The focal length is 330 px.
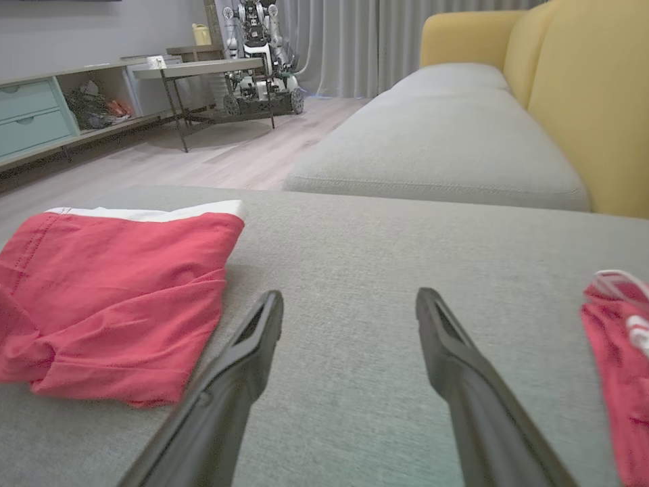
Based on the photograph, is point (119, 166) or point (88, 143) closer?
point (119, 166)

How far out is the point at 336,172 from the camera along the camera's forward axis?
639 millimetres

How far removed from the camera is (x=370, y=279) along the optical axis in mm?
265

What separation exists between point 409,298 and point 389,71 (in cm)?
375.5

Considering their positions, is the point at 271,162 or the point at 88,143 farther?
the point at 88,143

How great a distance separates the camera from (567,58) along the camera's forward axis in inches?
34.51

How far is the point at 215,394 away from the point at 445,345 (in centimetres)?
5.6

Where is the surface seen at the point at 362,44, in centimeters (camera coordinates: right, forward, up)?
(38.1, 347.2, 199.2)

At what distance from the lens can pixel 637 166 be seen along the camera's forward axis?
0.454 m

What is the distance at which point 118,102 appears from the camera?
7.874 feet

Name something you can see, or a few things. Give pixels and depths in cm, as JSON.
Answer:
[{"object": "garment", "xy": [94, 298], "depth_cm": 22.9}]

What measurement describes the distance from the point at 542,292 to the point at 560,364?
6.7 centimetres

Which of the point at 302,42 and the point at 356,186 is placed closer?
the point at 356,186

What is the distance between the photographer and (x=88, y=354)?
0.196m

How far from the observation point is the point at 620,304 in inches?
7.30

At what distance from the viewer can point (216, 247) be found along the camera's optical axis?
0.255m

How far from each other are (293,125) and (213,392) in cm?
275.7

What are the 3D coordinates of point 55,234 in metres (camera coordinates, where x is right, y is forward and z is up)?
(-0.203, 0.261, 0.007)
